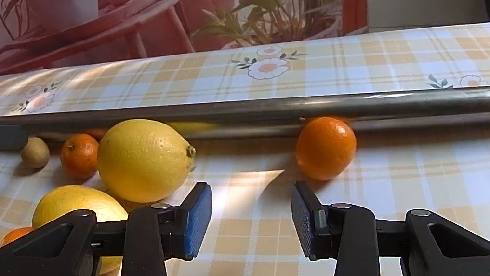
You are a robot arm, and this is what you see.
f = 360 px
Suppose the orange at x=325, y=147 stays put and the lemon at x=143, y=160 gets nudged toward it. Seen from the camera, does the lemon slide left or right? right
After the orange at x=325, y=147 and the lemon trade places, the lemon ends up on which side of where it started in the image, left or right? right
